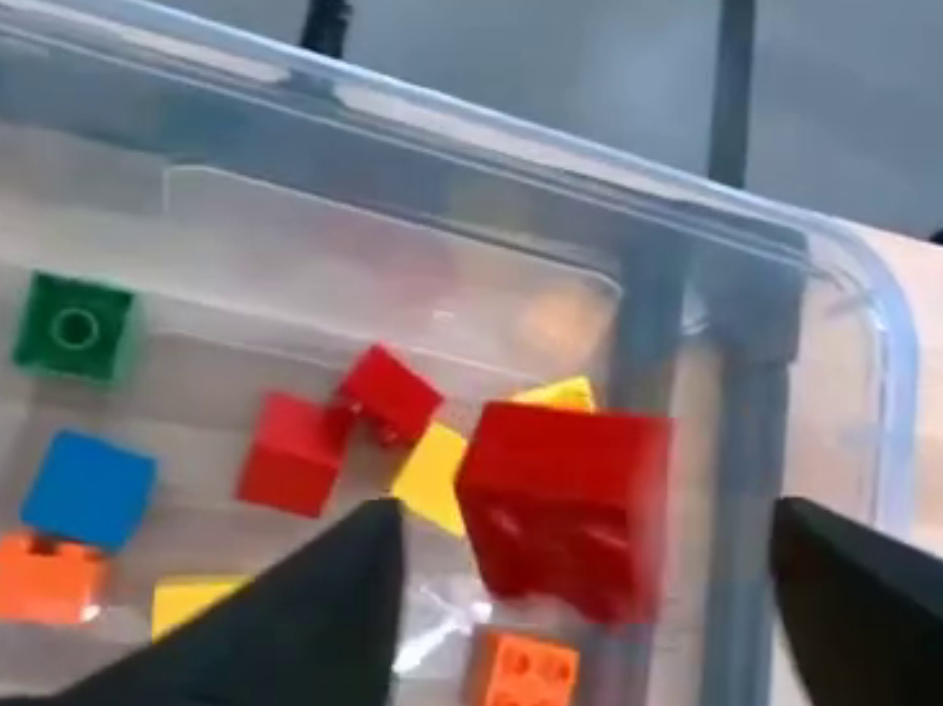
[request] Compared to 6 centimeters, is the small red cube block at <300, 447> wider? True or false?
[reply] False
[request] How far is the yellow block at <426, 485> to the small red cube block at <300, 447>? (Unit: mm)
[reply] Roughly 46 millimeters.
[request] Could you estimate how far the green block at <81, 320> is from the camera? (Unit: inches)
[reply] Somewhere near 10.8 inches.
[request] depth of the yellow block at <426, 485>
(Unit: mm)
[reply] The yellow block at <426, 485> sits about 292 millimeters away.
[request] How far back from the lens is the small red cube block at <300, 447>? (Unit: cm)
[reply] 29.1 centimeters, roughly.
